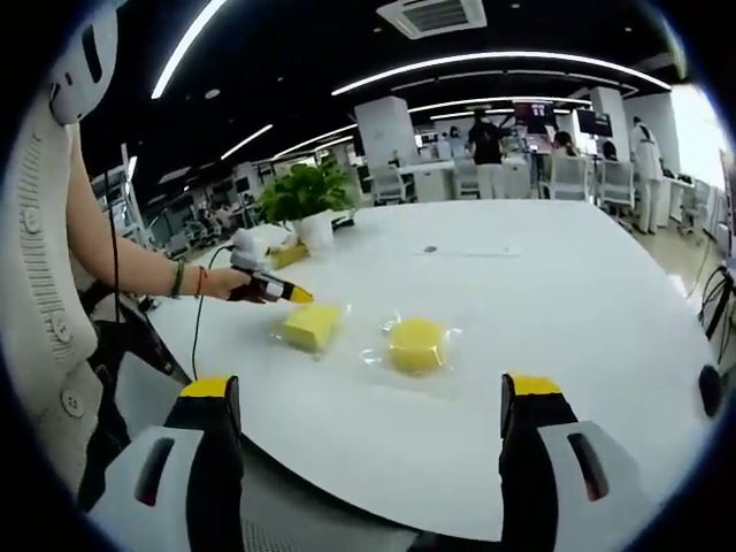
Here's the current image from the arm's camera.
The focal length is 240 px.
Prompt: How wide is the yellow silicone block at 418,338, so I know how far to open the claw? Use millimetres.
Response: 71

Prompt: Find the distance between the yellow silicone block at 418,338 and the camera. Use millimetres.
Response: 320

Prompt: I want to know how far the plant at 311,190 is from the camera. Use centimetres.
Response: 80.0

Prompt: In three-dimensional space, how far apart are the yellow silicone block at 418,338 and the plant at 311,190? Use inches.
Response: 26.3

